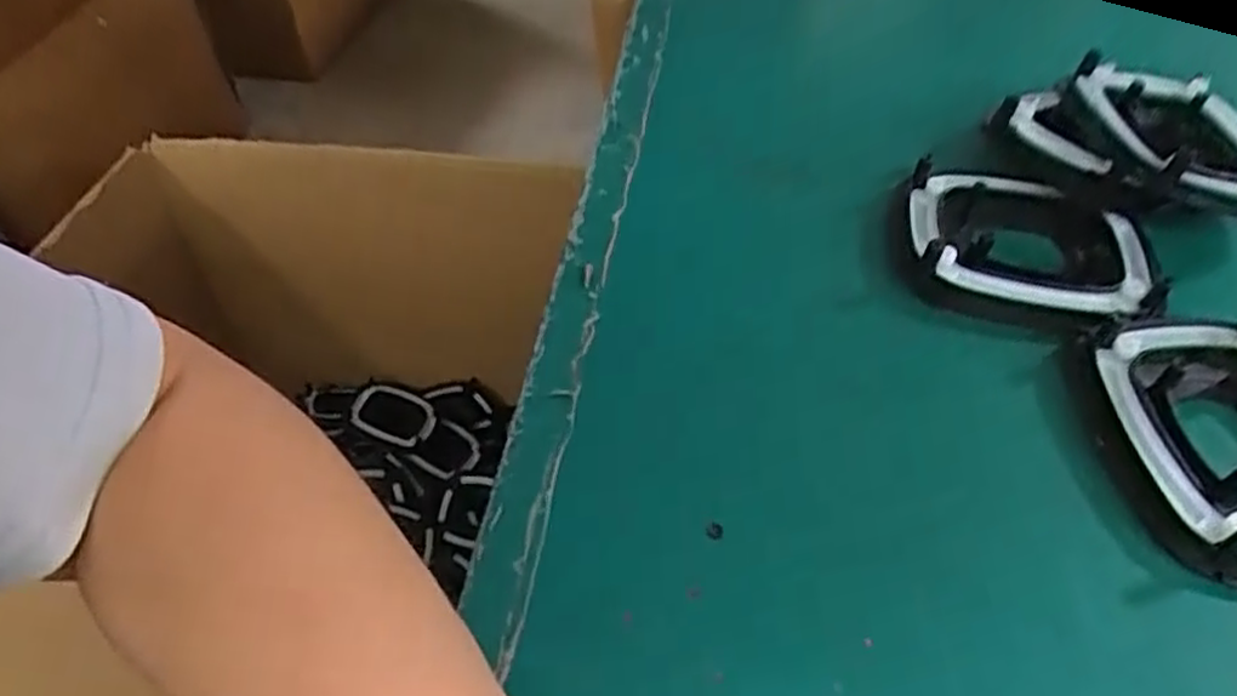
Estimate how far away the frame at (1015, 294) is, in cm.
35.6
